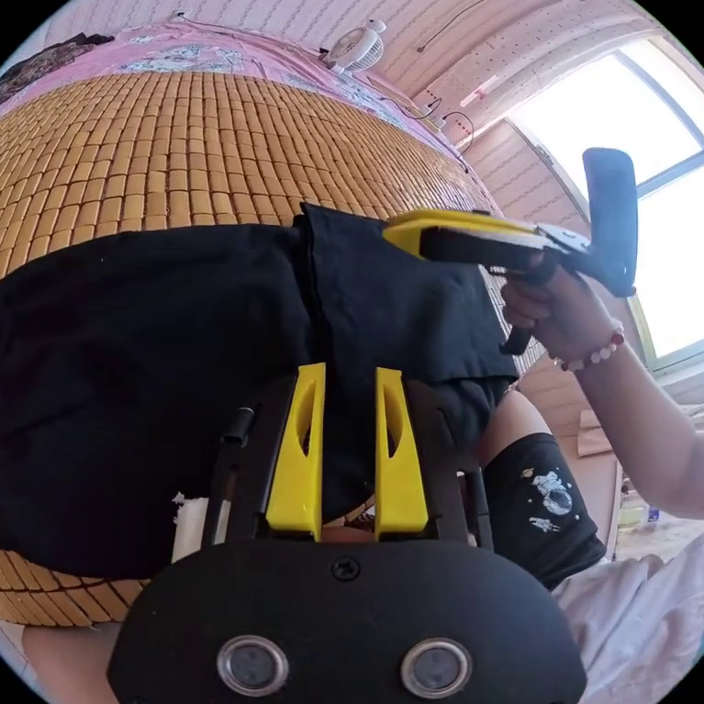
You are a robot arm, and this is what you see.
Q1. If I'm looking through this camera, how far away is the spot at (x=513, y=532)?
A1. around 23.5 centimeters

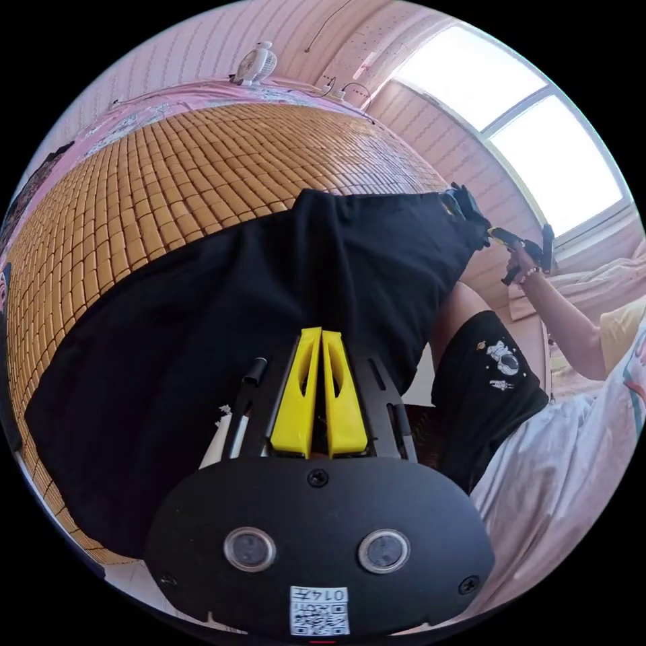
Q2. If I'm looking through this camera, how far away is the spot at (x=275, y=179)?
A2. around 25.3 centimeters

